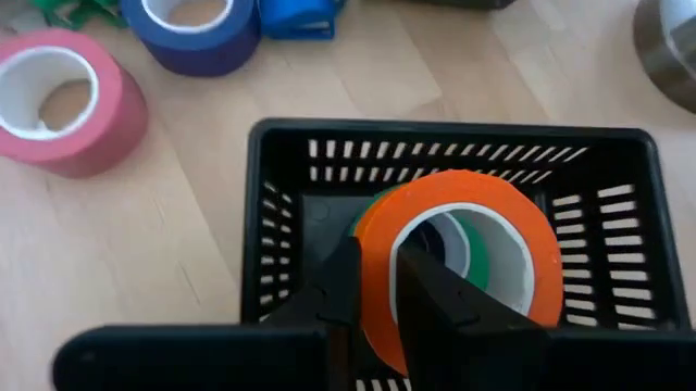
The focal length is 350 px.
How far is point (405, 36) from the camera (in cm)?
19.7
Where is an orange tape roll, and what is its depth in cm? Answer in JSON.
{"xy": [468, 194], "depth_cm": 10.7}
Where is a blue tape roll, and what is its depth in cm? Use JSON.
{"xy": [207, 49], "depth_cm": 16.1}
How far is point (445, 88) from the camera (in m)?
0.193
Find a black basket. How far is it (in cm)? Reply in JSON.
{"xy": [583, 169], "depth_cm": 15.5}
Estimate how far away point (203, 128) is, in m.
0.175
